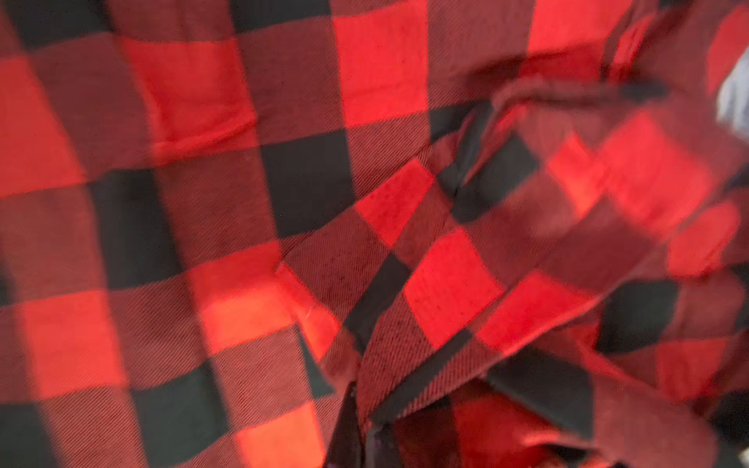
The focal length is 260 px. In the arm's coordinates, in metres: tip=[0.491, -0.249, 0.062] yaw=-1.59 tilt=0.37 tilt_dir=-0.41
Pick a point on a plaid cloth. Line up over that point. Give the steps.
Plaid cloth: at (425, 200)
Spot straight below the gripper: (354, 360)
Error right in the image ≈ 0.032 m
Error up in the image ≈ 0.066 m
Image right, in the arm's axes = (cos(yaw), sin(yaw)) = (cos(-1.59), sin(-1.59)) = (-0.019, -1.000)
Image up, in the arm's axes = (-sin(yaw), cos(yaw)) = (1.000, -0.019)
Move = error right × image right + error up × image up = 0.032 × (-0.019, -1.000) + 0.066 × (1.000, -0.019) = (0.065, -0.033) m
Goal = tip + move = (0.491, -0.249) + (0.065, -0.033) = (0.556, -0.282) m
Length of the move = √(0.065² + (-0.033)²) = 0.073 m
Lined up already (within 0.02 m)? 0.073 ≥ 0.02, so no
